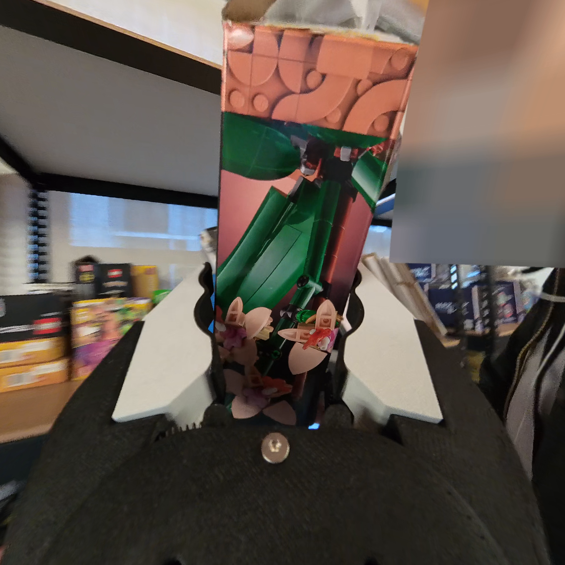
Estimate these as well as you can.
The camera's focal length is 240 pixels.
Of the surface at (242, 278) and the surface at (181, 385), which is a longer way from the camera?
the surface at (242, 278)
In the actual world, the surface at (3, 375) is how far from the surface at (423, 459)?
about 70.1 cm
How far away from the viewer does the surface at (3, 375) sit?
about 44.9 cm
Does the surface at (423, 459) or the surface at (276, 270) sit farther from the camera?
the surface at (276, 270)
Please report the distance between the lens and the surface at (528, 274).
about 113.7 cm
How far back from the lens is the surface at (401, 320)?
about 8.8 cm
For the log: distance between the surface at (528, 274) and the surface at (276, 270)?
about 157.3 cm
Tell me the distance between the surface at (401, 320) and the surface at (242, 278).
about 6.7 cm
